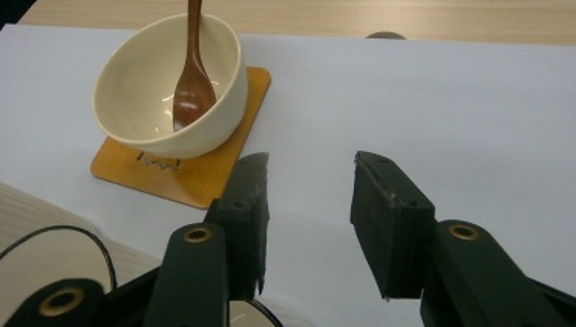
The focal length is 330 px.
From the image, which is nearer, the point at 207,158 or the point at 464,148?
the point at 464,148

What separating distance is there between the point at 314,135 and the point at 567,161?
17.0 cm

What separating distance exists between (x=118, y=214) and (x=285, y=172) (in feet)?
0.480

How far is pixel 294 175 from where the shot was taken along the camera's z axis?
25.8cm

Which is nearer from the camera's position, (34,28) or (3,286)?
(3,286)

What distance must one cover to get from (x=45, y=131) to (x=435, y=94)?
383mm

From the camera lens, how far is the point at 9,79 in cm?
40.0

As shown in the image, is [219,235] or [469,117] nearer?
[219,235]

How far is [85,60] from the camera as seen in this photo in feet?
1.251

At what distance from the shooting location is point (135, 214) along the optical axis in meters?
0.274

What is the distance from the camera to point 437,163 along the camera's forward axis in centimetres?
23.8

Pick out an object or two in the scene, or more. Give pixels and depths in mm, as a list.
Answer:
- bowl (164,95): 295 mm

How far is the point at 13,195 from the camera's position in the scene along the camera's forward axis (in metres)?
0.203

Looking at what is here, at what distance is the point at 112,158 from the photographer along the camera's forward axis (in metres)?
0.301

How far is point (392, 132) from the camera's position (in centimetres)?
25.6

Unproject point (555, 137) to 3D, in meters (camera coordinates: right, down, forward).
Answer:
(0.182, -0.018, 0.228)

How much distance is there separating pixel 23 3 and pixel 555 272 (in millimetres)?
1497

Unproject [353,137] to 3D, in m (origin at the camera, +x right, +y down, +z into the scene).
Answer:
(0.051, -0.020, 0.262)
